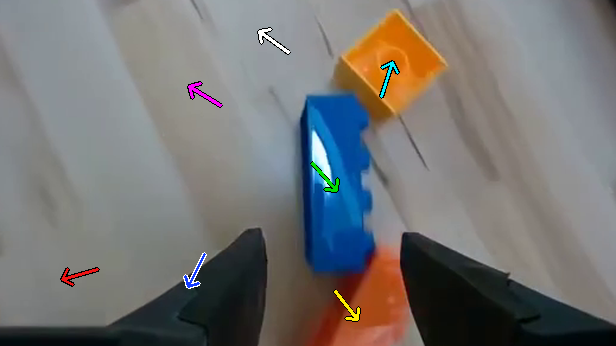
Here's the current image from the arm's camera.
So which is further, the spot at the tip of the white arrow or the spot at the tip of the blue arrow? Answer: spot at the tip of the white arrow
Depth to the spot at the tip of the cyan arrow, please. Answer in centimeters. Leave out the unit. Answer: 16.3
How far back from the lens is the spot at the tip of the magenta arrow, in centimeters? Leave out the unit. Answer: 17.5
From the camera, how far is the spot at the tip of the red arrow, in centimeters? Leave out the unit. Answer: 16.0
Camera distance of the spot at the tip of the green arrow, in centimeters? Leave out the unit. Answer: 14.4
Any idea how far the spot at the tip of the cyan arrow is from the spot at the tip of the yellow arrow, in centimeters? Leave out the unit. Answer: 10.4
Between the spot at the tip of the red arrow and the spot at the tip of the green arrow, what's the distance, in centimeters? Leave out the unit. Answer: 12.2
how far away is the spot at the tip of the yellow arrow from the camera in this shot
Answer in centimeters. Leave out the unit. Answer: 13.9
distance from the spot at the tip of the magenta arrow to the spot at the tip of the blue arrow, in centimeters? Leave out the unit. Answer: 12.4
